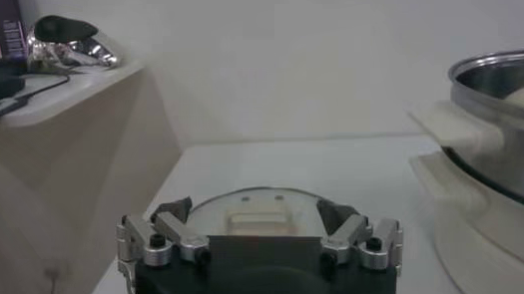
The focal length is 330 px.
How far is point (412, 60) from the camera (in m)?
0.635
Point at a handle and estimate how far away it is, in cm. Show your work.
Position in the image: (456, 129)
Endpoints: (421, 110), (495, 151)
Span in the image = √((495 − 421)² + (151 − 110)²) = 85 px
Physical span ≈ 7.1 cm
Distance from the camera = focal length × physical span / span in the image = 330 × 7.1 / 85 = 27.6 cm
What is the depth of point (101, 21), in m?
0.701
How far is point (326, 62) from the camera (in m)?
0.662
